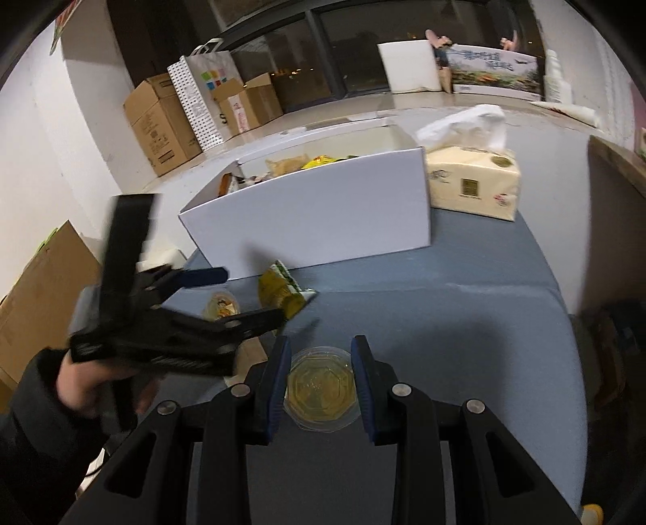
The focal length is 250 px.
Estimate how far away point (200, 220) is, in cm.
26.7
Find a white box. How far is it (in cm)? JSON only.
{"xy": [323, 213], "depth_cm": 25.2}
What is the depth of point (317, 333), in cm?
23.2
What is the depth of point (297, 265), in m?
0.307
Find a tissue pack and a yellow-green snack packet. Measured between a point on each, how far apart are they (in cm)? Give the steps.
Tissue pack: pixel (472, 177), depth ≈ 24.7 cm
Yellow-green snack packet: pixel (284, 291), depth ≈ 24.6 cm
Difference in the image plane ≈ 26.4 cm
Depth difference = 24.7 − 24.6 = 0.1 cm
Distance = √(difference in the image plane² + depth difference²) = √(26.4² + 0.1²) = 26.4 cm
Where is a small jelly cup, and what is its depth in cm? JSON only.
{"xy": [221, 304], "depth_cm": 26.7}
